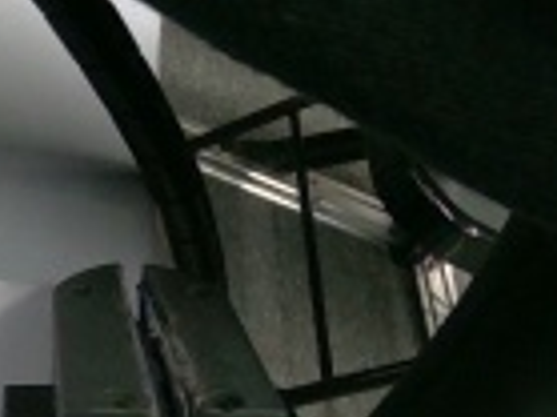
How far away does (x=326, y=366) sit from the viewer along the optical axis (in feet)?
3.614

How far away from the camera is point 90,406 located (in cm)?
8.0

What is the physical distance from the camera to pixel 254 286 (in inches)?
44.91

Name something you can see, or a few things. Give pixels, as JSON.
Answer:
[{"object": "dark sleeve", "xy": [506, 10]}]

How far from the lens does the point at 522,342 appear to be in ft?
0.968

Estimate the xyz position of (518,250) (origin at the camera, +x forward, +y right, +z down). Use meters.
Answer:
(0.292, 0.070, 0.014)

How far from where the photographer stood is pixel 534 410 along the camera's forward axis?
31.0cm

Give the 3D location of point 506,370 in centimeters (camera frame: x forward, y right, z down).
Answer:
(30.3, 7.1, 5.3)

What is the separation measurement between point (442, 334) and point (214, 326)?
0.227 m

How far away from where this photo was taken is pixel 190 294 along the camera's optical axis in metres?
0.119

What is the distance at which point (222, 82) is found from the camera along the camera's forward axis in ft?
4.668

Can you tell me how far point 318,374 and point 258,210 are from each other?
0.826 feet

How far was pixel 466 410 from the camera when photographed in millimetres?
316
